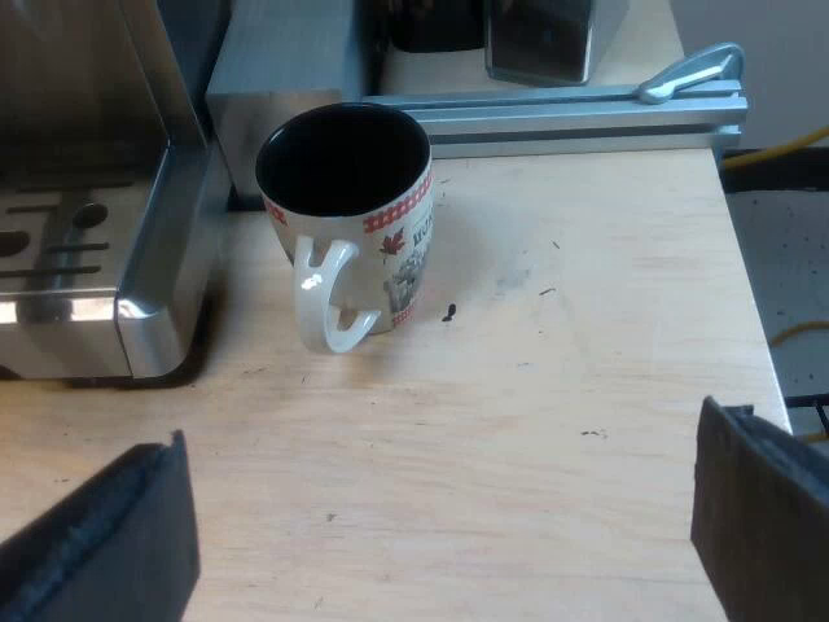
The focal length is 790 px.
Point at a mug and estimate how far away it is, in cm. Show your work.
Location: (343, 171)
Opposite edges: (327, 105), (390, 330)
Apparent size = sqrt((390 - 327)**2 + (330 - 105)**2) = 234 px
Real size ~ 11.9 cm
Depth = focal length * real size / apparent size = 790 * 11.9 / 234 = 40.2 cm
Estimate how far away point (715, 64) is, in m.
0.495
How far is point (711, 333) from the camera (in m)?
0.416
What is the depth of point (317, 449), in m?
0.387
